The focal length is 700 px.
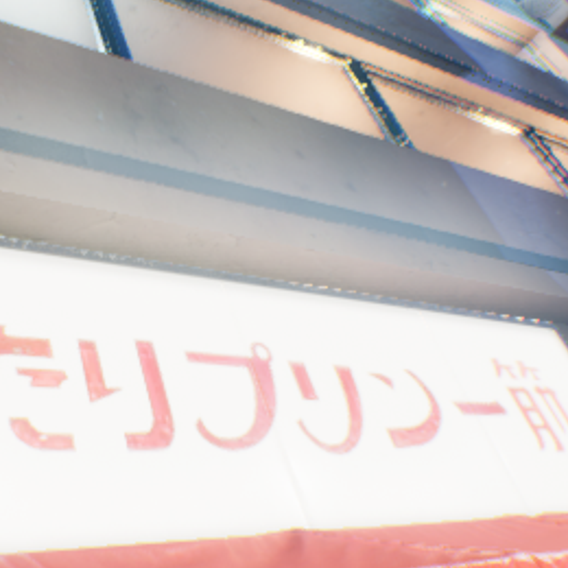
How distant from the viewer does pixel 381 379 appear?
4.05 metres

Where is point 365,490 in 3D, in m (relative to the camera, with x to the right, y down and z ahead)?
(0.35, 0.97, 3.41)

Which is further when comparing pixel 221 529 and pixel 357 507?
pixel 357 507

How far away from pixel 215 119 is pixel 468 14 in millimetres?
8071

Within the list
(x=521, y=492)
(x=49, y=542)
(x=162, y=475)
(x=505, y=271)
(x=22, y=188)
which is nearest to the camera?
(x=49, y=542)

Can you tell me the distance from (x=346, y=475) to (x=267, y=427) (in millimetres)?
444

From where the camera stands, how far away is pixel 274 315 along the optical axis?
151 inches

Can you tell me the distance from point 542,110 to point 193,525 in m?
7.67

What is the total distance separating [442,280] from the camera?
15.8 ft

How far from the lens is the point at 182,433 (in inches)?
116

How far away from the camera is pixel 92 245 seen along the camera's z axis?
3.35 m

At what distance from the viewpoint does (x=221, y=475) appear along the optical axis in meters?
2.93

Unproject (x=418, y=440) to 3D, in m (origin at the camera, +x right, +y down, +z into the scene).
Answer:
(0.66, 0.82, 3.90)

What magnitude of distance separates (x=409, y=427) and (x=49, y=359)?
203 centimetres

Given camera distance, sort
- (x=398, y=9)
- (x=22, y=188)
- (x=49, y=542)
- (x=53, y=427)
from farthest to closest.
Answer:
(x=398, y=9)
(x=22, y=188)
(x=53, y=427)
(x=49, y=542)

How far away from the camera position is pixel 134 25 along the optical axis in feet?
19.1

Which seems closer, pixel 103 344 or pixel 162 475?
pixel 162 475

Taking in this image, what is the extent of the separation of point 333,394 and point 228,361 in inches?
24.9

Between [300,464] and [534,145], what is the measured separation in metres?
6.48

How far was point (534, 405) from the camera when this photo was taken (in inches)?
191

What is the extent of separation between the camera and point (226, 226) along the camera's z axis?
368 cm

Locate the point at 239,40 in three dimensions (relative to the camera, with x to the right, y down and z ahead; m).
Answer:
(-0.45, -2.20, 6.38)

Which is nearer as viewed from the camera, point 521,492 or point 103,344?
point 103,344
